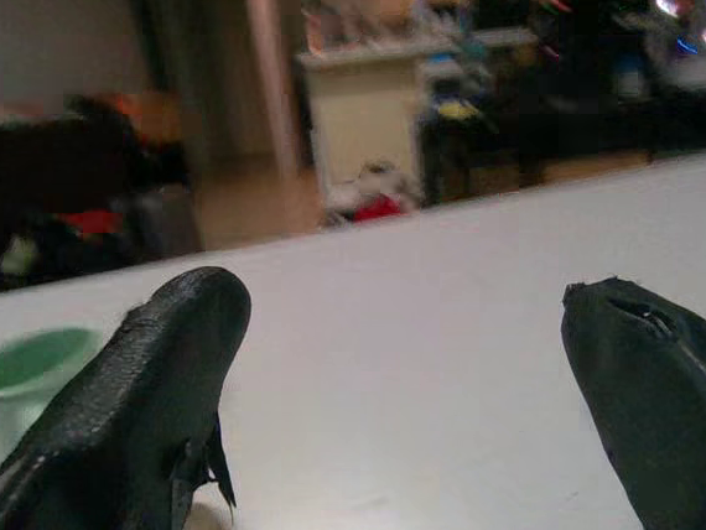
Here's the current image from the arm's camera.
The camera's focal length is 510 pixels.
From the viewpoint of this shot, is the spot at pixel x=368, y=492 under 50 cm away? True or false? True.
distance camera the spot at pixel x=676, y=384 ~7.0 cm.
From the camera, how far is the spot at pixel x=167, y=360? ~7.0 cm.
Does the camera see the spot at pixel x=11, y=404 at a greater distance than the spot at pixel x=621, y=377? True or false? True.
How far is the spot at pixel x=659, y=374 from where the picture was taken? ~7.3 cm.
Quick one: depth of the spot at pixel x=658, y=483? ~7.2 cm.
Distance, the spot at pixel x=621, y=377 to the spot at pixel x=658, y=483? ~1.6 cm.
